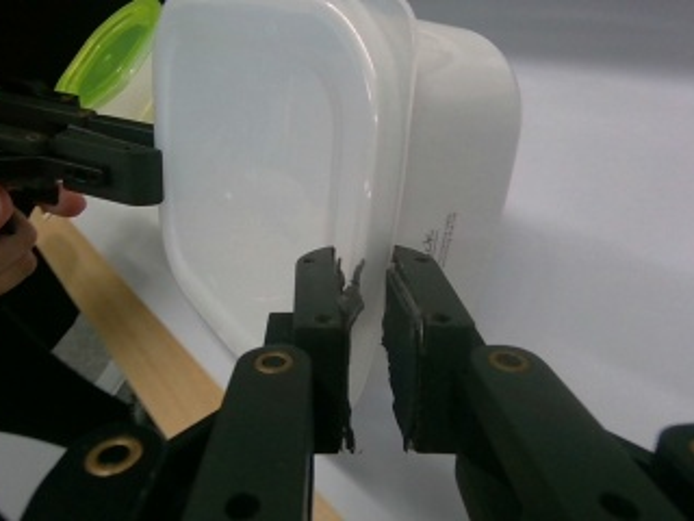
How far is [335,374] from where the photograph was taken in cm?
7.7

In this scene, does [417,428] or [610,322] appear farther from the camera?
[610,322]

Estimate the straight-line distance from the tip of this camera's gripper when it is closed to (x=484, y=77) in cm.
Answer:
6.1

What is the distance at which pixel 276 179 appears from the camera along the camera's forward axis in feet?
0.480

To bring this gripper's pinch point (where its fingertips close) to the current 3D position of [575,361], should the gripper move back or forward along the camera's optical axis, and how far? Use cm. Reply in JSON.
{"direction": "forward", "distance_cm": 4.2}

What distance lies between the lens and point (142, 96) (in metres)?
0.319

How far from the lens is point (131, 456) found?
53 millimetres

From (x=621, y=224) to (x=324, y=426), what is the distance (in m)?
0.138

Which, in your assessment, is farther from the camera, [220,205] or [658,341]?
[220,205]

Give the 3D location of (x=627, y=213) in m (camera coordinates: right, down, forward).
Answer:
(0.096, -0.016, 0.167)

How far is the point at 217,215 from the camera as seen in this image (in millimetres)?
178

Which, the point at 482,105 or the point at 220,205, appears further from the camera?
the point at 220,205

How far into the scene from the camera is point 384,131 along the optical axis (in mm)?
98

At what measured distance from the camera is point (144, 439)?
0.056 meters

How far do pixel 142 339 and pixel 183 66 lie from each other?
0.182 metres

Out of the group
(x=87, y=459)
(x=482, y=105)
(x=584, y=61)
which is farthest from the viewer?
(x=584, y=61)

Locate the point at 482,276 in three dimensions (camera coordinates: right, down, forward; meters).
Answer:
(0.050, 0.006, 0.177)

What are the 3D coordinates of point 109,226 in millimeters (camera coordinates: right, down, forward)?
(-172, -24, 332)

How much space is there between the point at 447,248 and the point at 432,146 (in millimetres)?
37

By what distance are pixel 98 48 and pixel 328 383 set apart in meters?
0.362

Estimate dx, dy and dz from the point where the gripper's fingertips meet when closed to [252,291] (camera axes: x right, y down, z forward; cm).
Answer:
(-3.7, 0.5, 5.7)

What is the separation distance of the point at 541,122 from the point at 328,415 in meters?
0.168

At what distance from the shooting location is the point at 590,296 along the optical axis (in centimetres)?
16.1

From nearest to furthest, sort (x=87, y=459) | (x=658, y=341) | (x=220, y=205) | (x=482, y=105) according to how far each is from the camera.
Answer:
(x=87, y=459)
(x=482, y=105)
(x=658, y=341)
(x=220, y=205)

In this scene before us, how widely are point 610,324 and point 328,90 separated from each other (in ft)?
0.380

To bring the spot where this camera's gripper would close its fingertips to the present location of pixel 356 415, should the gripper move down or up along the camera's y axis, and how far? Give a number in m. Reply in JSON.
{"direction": "down", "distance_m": 0.053}

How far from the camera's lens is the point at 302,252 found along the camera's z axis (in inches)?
5.49
